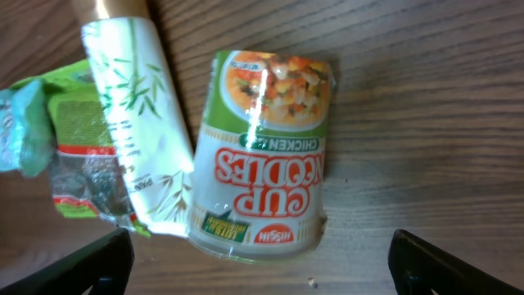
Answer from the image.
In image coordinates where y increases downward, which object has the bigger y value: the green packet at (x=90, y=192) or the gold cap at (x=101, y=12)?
the green packet
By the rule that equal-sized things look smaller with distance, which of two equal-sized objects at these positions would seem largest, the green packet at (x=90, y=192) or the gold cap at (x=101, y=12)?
the gold cap
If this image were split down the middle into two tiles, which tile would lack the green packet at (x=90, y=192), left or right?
right
